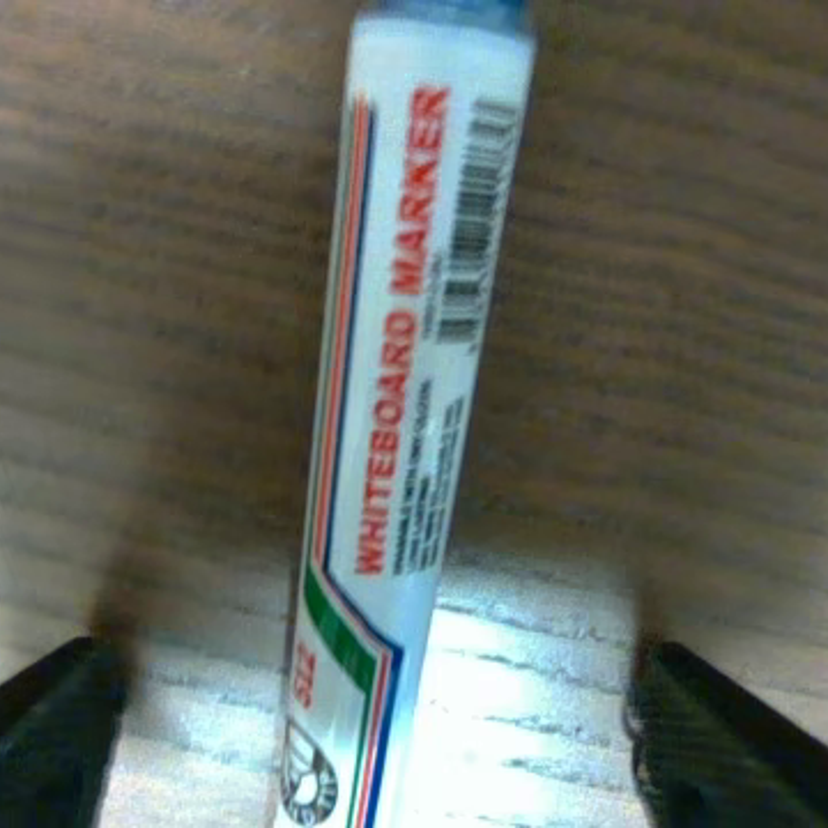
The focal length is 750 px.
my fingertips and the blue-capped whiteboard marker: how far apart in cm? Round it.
4 cm.
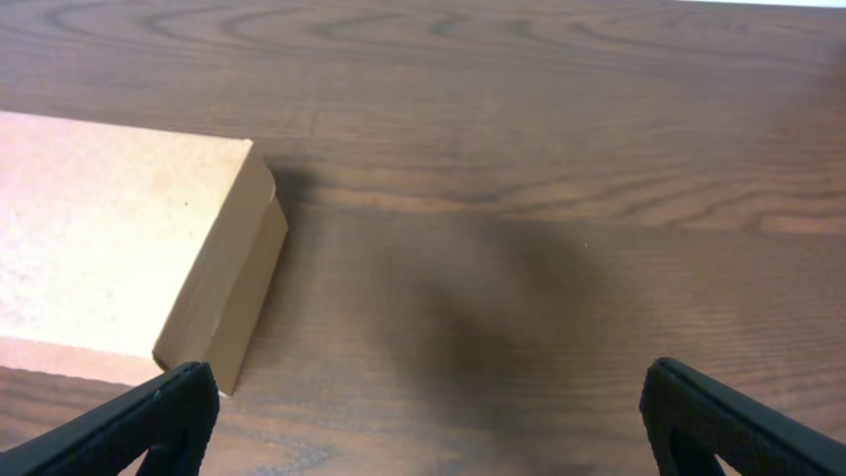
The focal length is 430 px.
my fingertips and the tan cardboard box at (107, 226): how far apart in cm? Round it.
21 cm.
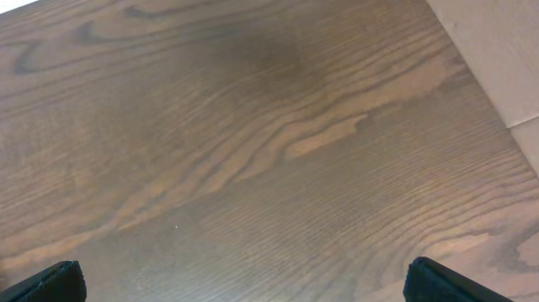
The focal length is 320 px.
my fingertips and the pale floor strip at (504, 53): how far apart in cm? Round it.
45 cm.
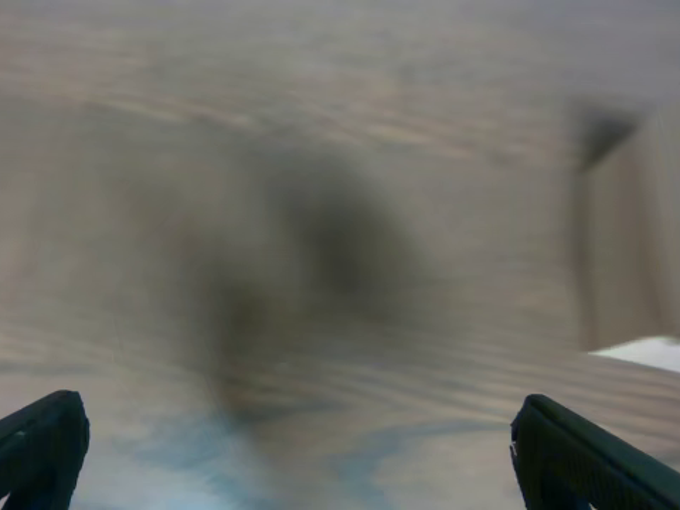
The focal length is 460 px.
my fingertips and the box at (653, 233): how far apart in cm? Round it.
25 cm.
